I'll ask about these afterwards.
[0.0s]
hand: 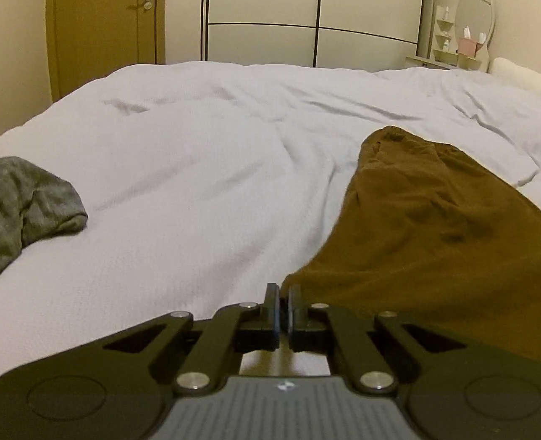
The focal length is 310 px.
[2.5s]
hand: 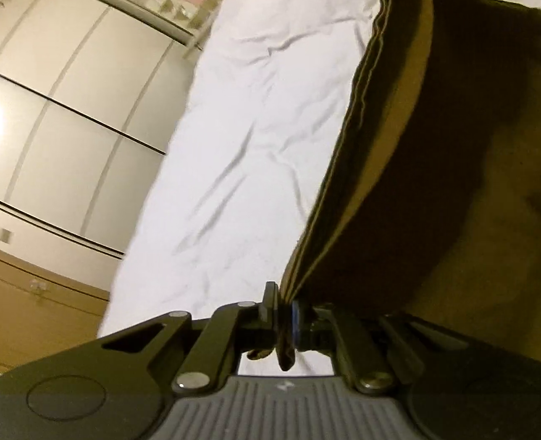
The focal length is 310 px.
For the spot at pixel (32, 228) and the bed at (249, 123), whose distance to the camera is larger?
the spot at pixel (32, 228)
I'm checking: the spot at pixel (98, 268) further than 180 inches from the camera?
nope
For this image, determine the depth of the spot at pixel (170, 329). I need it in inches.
approx. 3.3 inches
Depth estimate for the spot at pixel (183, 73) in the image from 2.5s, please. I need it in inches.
approx. 83.7 inches
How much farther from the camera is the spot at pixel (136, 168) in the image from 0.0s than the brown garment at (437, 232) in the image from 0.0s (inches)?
approx. 4.9 inches
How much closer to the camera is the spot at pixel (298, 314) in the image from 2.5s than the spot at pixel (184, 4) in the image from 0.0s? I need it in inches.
60.5 inches
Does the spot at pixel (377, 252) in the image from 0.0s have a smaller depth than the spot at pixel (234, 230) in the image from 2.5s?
yep
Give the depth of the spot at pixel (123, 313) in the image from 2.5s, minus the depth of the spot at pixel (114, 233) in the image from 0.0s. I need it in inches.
26.0 inches
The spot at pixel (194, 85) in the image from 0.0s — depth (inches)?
approx. 24.8 inches
